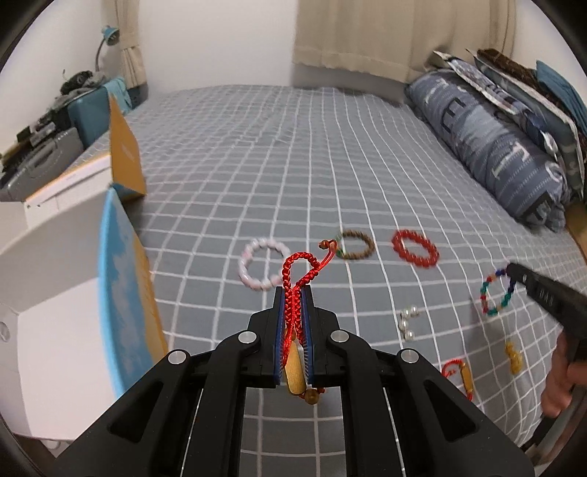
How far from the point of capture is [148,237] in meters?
0.29

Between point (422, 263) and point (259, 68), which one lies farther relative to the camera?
point (259, 68)

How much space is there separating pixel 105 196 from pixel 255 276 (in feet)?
0.65

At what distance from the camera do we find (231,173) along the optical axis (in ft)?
1.42

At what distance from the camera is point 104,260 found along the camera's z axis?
124mm

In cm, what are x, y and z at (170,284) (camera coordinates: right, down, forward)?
(-14.7, 5.3, 24.3)

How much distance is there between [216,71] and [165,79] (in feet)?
1.02

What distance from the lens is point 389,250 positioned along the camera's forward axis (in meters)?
0.30

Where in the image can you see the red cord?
[293, 278]

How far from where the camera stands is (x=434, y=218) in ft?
1.20

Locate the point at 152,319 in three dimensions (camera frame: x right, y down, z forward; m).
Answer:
(-0.142, 0.080, 0.188)

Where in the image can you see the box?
[66, 278]

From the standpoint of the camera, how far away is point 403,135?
0.70m

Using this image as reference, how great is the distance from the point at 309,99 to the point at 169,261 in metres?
0.88

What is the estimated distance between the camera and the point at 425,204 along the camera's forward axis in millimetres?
396

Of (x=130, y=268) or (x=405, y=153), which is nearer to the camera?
(x=130, y=268)

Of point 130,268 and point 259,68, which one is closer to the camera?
point 130,268

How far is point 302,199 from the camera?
1.237 feet

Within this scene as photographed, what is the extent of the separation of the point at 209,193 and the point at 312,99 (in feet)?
2.40
